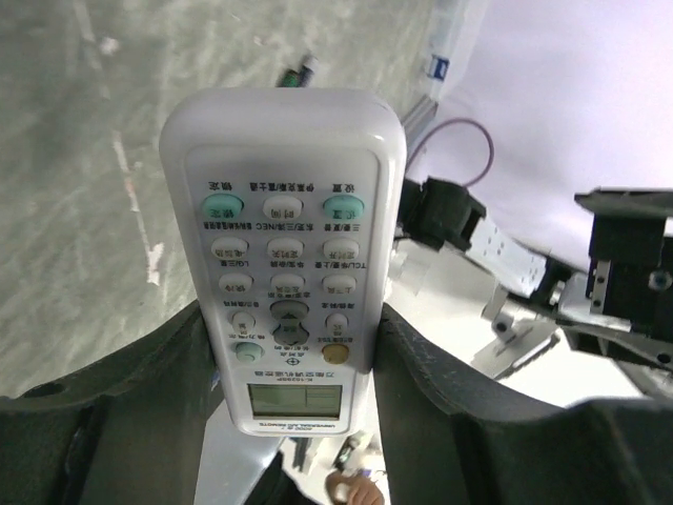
What is the distance between the camera and the remote at (286, 253), in cm? Just the number. Answer: 10.2
What is the distance between the camera and point (559, 235), in cm? Just the number. Answer: 85.5
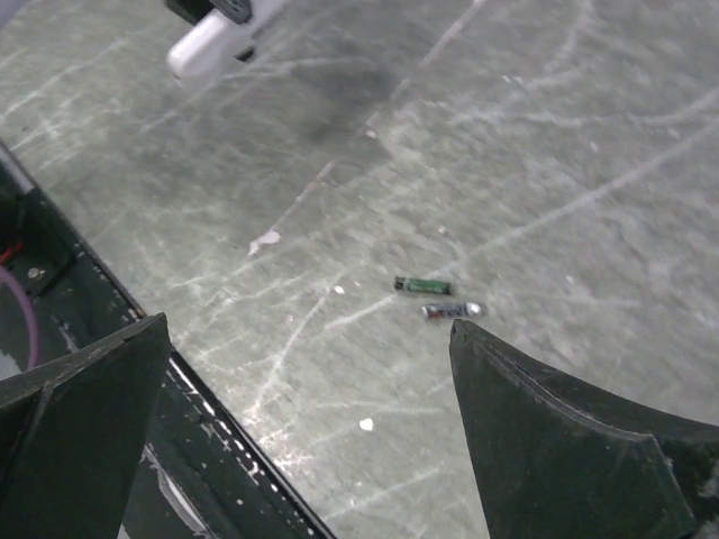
What is the distance between the camera and point (644, 280), in cm? Just the number. Answer: 35.1
What is the distance between the camera and the batteries at (422, 286), in cm? Just the number. Answer: 37.6
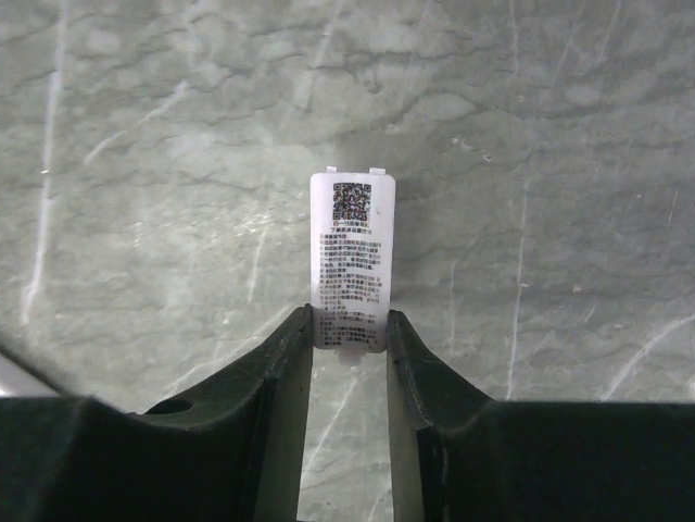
What is the distance between the camera and point (85, 272), in cm? Just the number. Answer: 17.7
What is the distance between the camera and the white labelled cover at (353, 250), in cm? Just the number. Answer: 13.7
